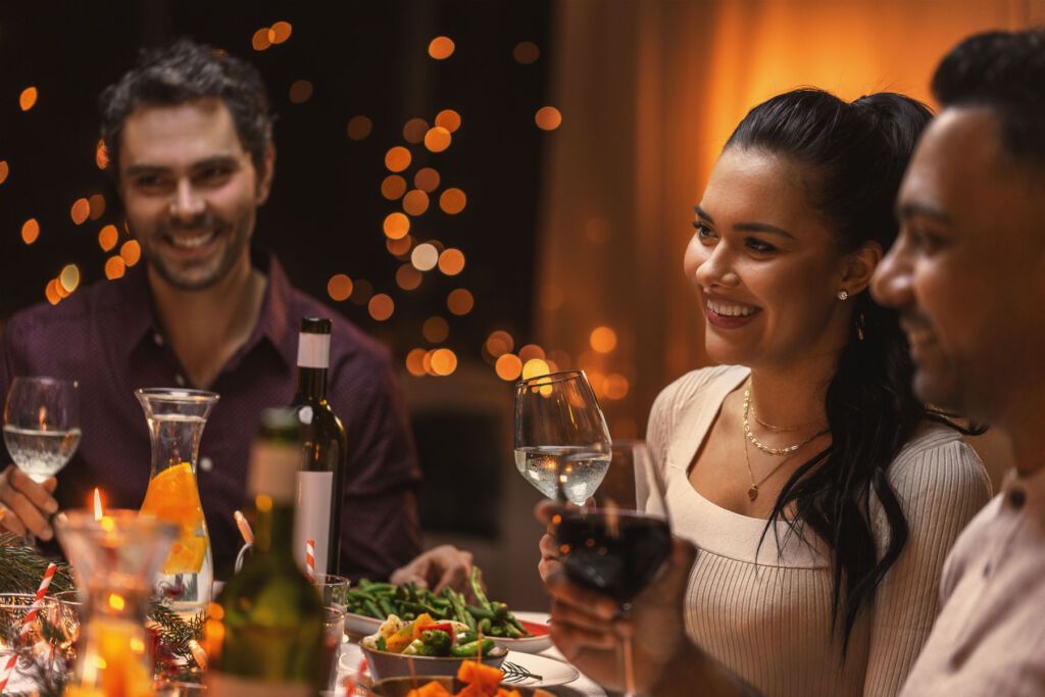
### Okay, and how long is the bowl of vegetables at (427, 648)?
0.13 m

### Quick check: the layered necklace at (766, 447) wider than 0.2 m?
no

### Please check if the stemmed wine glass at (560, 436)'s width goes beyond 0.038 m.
yes

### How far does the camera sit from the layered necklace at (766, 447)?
1.79 m

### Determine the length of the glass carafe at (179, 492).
0.22 m

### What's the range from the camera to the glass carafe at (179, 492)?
1.61 m

